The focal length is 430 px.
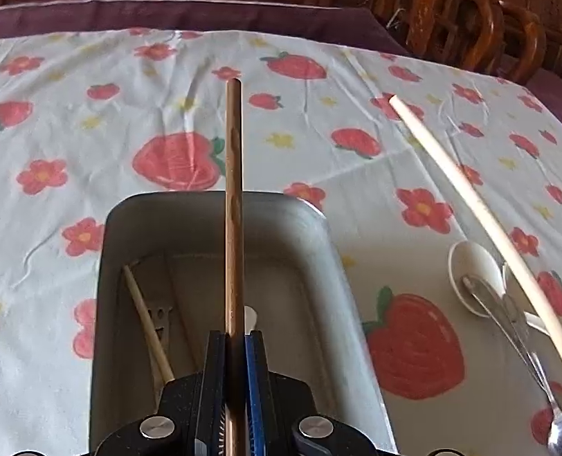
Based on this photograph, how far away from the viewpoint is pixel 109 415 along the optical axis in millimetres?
168

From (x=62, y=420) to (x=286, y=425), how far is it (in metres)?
0.158

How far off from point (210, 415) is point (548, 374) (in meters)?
0.284

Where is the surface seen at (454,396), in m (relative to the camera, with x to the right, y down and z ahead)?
(0.110, 0.103, 0.234)

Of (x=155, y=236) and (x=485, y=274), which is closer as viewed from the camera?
(x=155, y=236)

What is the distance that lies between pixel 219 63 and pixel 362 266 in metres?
0.318

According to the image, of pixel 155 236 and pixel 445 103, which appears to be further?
pixel 445 103

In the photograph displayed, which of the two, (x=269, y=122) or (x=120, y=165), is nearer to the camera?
(x=120, y=165)

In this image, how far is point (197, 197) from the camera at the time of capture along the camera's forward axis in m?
0.237

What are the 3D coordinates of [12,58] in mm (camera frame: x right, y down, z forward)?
(-337, -222, 433)

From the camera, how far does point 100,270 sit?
18.4cm

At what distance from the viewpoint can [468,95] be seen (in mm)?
577

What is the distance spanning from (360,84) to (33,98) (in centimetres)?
38.3

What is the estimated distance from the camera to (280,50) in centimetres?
54.3

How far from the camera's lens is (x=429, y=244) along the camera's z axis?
0.325m

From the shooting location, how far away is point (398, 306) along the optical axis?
276mm

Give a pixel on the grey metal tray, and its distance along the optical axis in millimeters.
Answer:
[327, 252], 233 millimeters

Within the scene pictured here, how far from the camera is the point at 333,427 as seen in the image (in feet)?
0.260

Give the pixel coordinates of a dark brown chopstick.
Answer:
(233, 211)
